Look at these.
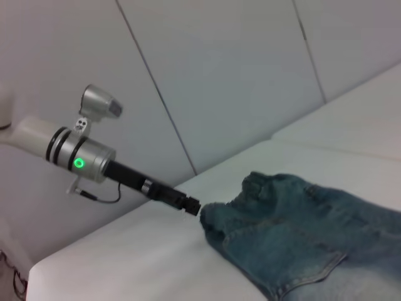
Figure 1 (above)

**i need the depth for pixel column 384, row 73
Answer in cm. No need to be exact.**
104 cm

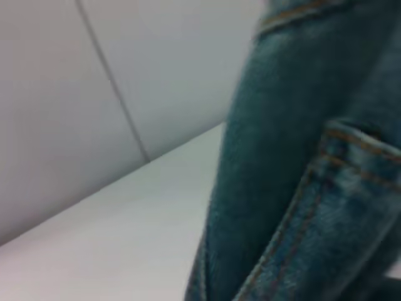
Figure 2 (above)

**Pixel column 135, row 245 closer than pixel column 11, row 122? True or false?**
true

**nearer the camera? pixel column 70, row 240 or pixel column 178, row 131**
pixel column 70, row 240

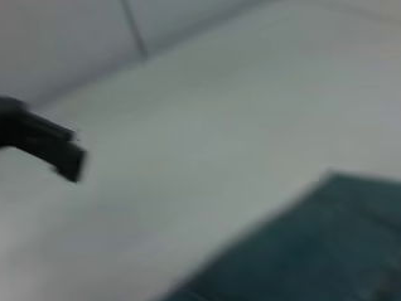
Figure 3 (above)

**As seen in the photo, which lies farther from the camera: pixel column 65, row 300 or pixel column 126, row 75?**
pixel column 126, row 75

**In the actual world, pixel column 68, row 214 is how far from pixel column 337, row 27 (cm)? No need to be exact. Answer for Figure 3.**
36 cm

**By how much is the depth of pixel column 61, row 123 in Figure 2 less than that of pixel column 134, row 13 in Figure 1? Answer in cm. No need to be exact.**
19 cm

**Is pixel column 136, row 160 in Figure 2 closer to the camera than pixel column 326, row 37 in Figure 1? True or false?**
true

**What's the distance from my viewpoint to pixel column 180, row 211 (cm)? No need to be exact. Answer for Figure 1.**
74 cm

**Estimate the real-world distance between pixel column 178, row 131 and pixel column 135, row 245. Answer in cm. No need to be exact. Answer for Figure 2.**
29 cm

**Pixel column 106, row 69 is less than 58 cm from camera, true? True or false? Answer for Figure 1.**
false

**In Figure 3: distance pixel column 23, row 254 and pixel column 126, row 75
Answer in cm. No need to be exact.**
34 cm

